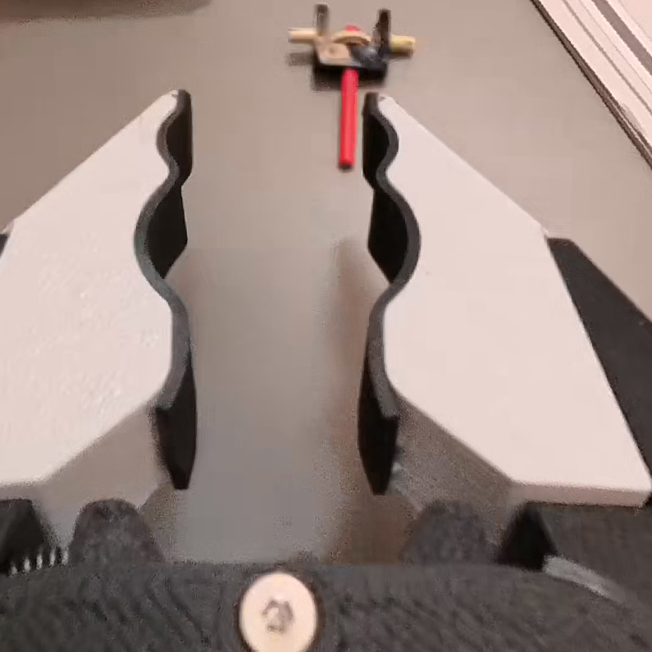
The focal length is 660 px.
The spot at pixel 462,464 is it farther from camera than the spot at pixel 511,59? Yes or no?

no

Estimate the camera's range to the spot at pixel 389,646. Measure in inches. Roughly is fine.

2

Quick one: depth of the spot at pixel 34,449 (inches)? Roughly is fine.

3

